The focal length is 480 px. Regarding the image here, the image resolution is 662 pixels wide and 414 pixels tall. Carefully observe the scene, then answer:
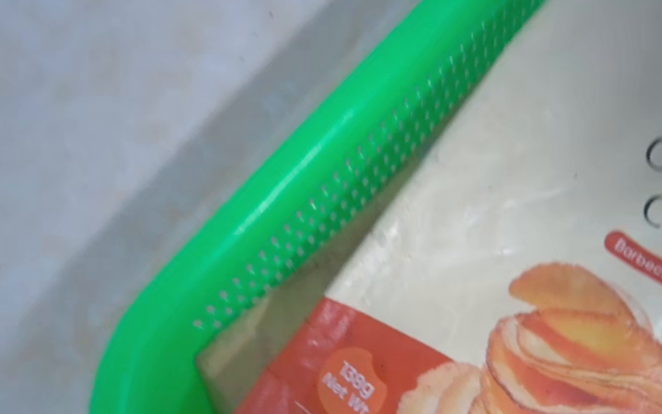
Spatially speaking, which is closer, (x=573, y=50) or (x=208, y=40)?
(x=573, y=50)

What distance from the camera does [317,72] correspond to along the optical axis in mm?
307

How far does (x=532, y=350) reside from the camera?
161 millimetres

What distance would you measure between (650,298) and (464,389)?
7.4 cm

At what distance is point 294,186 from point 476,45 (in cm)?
10.5

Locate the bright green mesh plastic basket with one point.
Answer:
(112, 413)

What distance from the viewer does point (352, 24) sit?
31.6 cm

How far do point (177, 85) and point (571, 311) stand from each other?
0.246 metres

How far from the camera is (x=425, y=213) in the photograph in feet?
0.588

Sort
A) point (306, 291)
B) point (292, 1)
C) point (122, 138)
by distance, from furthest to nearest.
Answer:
point (292, 1)
point (122, 138)
point (306, 291)

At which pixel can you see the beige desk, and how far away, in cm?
(69, 89), 30.6 cm

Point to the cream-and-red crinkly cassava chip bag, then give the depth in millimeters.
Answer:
[584, 262], 170 millimeters

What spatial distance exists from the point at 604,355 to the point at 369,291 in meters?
0.085

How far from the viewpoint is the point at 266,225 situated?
0.183m

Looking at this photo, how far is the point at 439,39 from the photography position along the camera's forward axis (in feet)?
0.682

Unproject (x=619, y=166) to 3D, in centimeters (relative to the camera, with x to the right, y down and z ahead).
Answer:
(10.8, -1.3, 17.9)

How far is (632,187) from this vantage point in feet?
0.579

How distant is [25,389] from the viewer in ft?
0.827

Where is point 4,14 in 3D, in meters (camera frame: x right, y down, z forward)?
(-0.193, -0.103, 0.322)

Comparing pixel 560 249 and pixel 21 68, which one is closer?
pixel 560 249
